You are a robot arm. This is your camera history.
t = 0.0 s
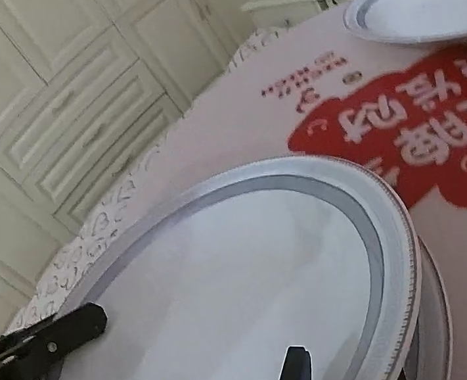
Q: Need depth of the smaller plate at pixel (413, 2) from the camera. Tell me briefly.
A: The depth is 36.2 cm.
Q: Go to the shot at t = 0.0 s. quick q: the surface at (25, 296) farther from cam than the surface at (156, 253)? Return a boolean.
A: true
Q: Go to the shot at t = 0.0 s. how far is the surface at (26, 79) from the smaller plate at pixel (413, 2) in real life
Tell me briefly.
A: Close to 160.6 cm.
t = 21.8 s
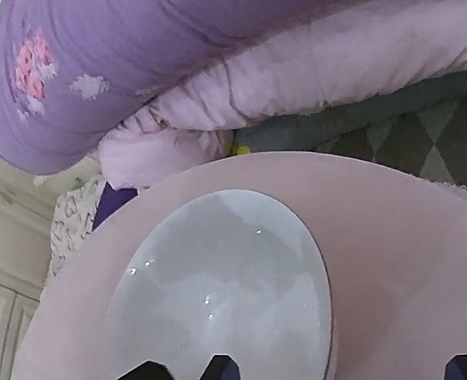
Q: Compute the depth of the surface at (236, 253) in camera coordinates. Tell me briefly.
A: It's about 16.3 cm away.
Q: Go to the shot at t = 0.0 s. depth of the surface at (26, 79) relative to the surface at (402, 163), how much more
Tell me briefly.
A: My estimate is 129.9 cm.
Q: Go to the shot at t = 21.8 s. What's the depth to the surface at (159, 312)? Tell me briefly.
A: Depth: 17.6 cm.
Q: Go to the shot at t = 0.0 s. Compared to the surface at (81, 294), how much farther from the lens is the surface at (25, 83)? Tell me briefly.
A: Close to 130.6 cm.
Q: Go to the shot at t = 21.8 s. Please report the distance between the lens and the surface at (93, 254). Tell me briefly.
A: I'd say 35.7 cm.
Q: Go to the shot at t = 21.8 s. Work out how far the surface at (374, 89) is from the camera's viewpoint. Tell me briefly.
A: Somewhere near 46.1 cm.
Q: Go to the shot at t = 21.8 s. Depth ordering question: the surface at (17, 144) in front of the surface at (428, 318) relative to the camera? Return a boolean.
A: false
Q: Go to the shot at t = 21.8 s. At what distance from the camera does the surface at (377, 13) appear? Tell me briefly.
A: 38.7 cm, roughly.
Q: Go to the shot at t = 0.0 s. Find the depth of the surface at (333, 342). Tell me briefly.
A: 12.3 cm.
